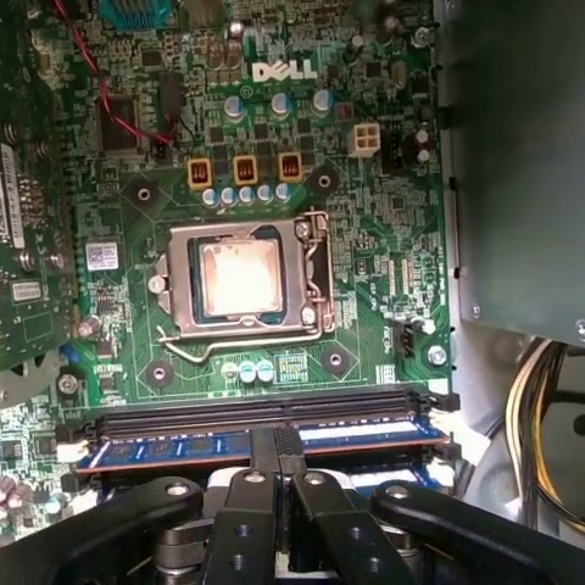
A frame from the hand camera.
open gripper how much for the processor socket at pixel column 249, row 279?
About 4.6 centimetres
How far does the processor socket at pixel column 249, row 279 lie from the point of view of this shot?
About 19.8 centimetres
Next: overall length of the processor socket at pixel column 249, row 279.
About 7.6 centimetres
